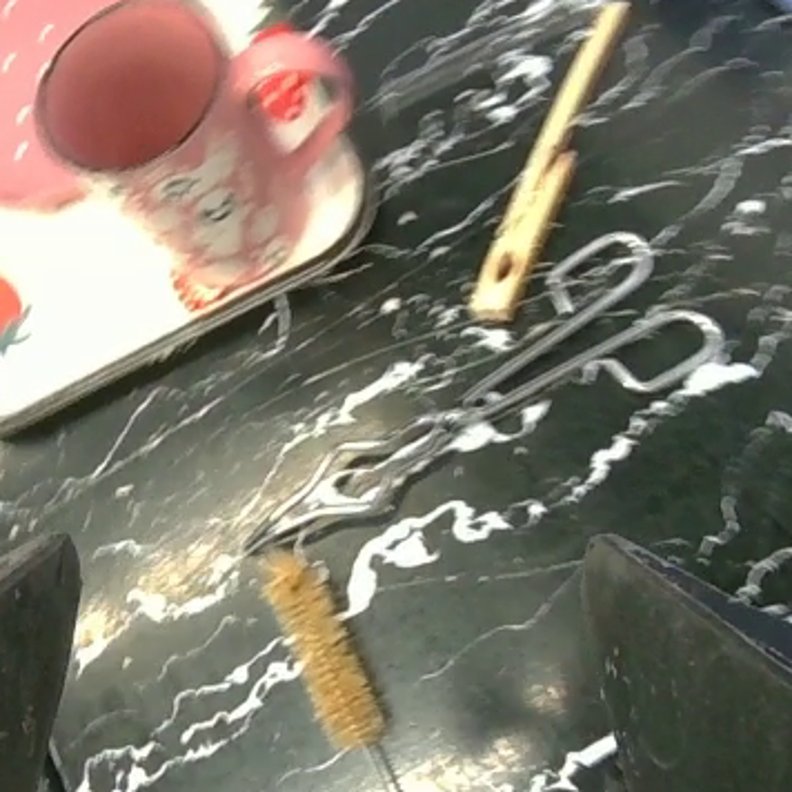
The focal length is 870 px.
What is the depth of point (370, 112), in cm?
47.1
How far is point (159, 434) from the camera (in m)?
0.453
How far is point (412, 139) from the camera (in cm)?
46.0
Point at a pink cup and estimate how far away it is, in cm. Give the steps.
Location: (147, 110)
Edges: (44, 74), (305, 182)
Size in the image = √((305 − 44)² + (182 − 74)²) = 282 px
Actual size ≈ 12.9 cm
Depth = focal length × actual size ÷ size in the image = 870 × 12.9 ÷ 282 = 39.8 cm
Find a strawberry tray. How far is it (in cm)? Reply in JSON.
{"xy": [50, 299], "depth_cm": 49.1}
